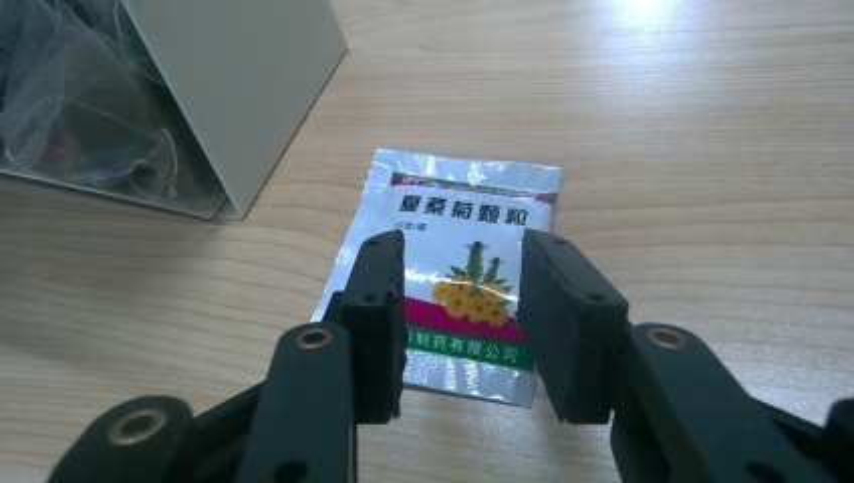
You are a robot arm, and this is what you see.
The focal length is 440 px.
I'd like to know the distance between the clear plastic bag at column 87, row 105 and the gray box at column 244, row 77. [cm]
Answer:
5.9 centimeters
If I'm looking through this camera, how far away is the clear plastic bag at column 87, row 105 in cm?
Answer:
13.5 centimeters
